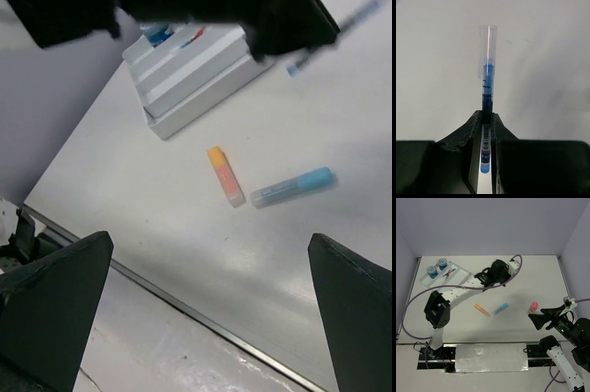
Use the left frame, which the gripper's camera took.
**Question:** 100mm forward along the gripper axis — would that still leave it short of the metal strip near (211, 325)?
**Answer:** nope

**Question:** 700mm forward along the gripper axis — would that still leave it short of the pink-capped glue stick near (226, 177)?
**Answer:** nope

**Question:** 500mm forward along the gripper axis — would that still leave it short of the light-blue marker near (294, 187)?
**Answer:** nope

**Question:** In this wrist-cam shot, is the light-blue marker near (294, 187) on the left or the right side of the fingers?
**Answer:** right

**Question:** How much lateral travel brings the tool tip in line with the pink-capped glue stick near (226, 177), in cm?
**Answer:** 1.2cm right

